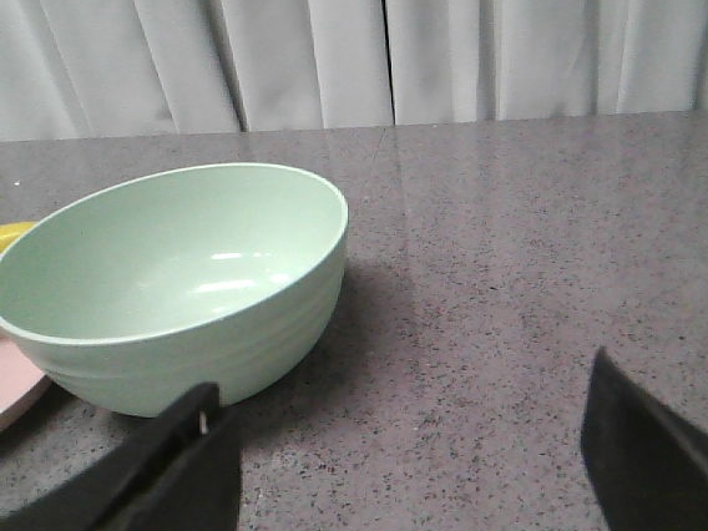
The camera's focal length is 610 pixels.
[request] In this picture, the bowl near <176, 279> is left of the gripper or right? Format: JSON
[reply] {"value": "left"}
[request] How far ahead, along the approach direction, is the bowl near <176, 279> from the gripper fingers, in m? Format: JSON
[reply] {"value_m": 0.308}
